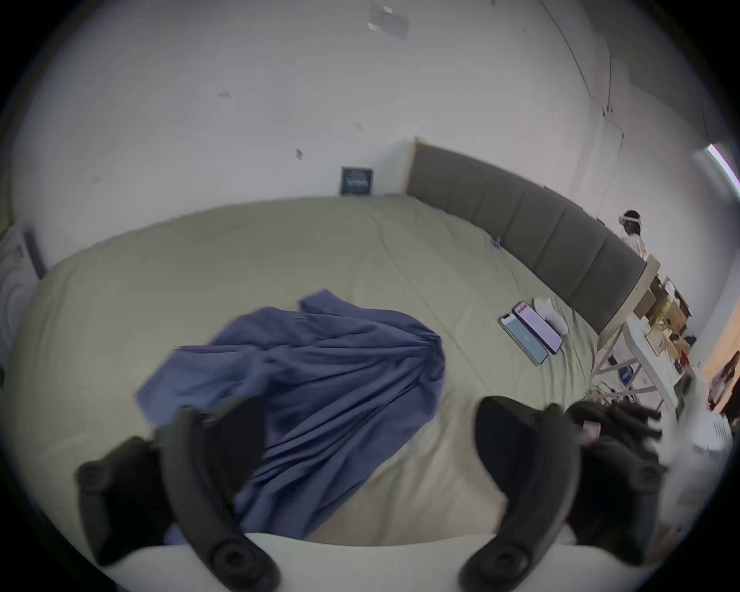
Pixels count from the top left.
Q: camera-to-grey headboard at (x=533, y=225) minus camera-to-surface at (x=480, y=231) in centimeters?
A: approx. -21.3 centimetres
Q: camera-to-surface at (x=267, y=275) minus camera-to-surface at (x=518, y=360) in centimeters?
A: approx. 10.8 centimetres
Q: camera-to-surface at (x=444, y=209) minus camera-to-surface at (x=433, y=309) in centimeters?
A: approx. 50.6 centimetres
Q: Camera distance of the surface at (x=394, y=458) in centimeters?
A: approx. 23.7 centimetres
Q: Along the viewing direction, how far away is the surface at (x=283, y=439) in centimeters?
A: approx. 23.0 centimetres
